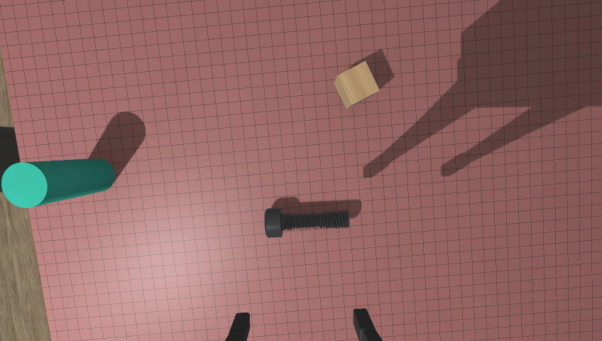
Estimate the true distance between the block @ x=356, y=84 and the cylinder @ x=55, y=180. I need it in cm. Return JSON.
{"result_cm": 22.3}

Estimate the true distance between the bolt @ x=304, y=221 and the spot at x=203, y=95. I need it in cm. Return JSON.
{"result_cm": 13.9}

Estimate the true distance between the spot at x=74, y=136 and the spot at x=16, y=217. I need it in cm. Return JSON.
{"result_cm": 118.9}

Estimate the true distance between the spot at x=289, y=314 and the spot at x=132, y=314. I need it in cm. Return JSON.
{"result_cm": 14.6}

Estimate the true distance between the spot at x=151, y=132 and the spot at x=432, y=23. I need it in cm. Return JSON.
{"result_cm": 25.9}

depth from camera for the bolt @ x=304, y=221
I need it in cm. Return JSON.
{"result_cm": 23.6}

